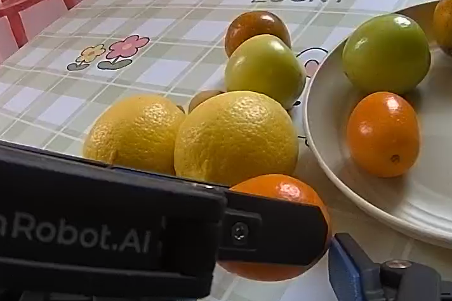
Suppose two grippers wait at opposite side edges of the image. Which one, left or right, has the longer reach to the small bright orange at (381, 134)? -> Left
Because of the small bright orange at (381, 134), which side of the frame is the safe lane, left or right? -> Left
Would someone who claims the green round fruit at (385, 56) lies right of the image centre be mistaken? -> No
